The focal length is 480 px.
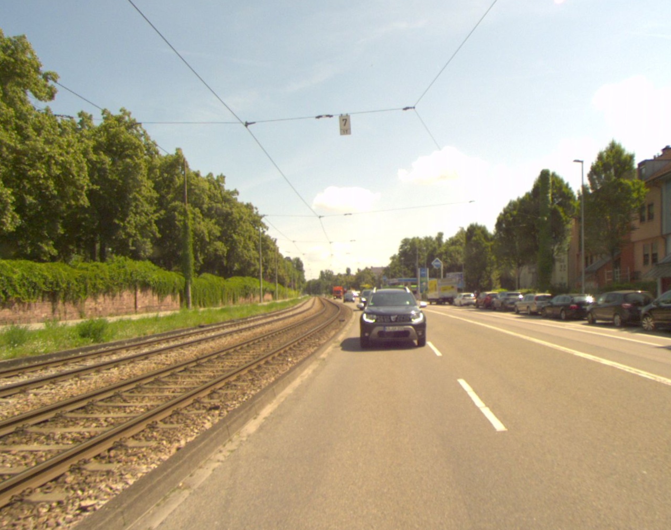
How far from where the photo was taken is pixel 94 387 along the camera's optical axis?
914cm

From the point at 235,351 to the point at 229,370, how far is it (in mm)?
2948

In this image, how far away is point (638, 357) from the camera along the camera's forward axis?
33.7ft

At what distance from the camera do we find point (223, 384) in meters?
8.14

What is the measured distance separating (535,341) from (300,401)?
30.9 ft

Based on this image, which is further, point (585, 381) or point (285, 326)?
point (285, 326)

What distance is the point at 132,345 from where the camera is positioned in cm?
1581

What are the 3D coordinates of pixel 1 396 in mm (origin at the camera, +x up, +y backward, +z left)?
(-2020, -7756, 4958)

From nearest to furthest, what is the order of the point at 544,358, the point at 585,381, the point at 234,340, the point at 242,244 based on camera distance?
the point at 585,381 < the point at 544,358 < the point at 234,340 < the point at 242,244

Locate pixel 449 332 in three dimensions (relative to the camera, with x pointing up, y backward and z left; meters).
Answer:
(-2.58, -17.60, -4.38)

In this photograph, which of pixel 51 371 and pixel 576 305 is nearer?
pixel 51 371

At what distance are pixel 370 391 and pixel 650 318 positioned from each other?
15.0m

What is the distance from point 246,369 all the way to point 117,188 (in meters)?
31.6

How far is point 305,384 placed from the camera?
8.92 meters

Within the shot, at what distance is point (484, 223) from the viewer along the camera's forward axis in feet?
202

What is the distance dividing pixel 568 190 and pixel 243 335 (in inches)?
1277

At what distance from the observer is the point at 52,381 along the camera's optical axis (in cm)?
1019

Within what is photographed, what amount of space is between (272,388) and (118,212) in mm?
33661

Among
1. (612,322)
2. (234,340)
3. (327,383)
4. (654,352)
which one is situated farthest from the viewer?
(612,322)

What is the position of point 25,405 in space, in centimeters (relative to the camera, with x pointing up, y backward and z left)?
(-218, -780, 466)

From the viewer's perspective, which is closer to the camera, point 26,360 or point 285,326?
point 26,360

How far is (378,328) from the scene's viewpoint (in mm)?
12364

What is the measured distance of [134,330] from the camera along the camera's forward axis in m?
18.4
